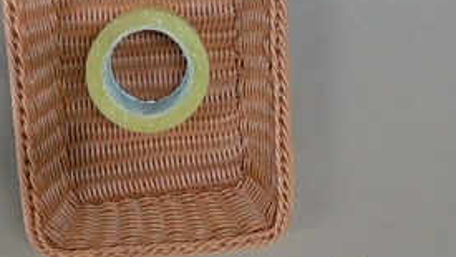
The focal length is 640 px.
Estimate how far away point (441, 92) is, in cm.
63.6
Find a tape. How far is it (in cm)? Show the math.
Location: (155, 116)
Edge pixels: (87, 70), (209, 70)
Span in the image = 209 - 87 = 122 px
Real span ≈ 11.2 cm
Depth = focal length * real span / span in the image = 640 * 11.2 / 122 = 58.8 cm
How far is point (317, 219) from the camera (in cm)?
65.4
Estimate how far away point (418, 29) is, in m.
0.63
